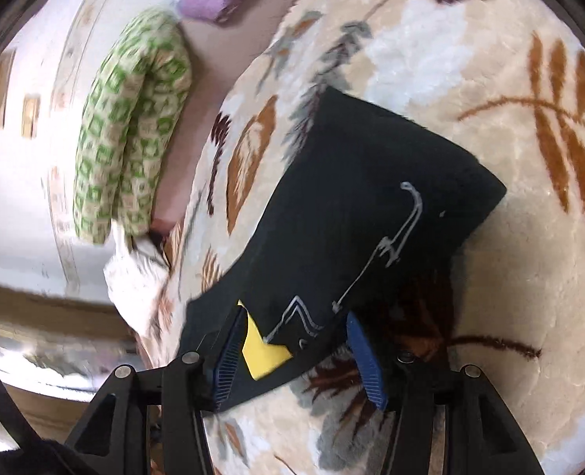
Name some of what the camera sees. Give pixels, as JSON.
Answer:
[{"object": "silver line drawing", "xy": [389, 246]}]

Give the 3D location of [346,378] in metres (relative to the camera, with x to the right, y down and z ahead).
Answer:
(0.031, 0.080, 0.117)

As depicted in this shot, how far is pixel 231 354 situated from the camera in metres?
0.087

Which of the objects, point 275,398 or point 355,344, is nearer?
point 355,344

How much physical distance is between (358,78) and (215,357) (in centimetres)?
18.8

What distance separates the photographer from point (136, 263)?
55.3 centimetres

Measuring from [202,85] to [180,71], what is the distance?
0.084m

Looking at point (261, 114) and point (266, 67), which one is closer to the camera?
point (261, 114)

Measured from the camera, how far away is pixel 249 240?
0.787 feet

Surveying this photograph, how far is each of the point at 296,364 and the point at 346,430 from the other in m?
0.057

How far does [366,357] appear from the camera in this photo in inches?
3.23

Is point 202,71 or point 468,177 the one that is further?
point 202,71

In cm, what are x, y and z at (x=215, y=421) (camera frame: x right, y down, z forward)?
(-11.2, 25.8, 25.5)

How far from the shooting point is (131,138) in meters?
0.360

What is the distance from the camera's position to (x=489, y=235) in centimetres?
7.2

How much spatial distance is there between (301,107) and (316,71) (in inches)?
1.60

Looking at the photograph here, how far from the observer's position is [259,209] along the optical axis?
0.233 metres

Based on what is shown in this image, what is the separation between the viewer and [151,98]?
31.7 cm
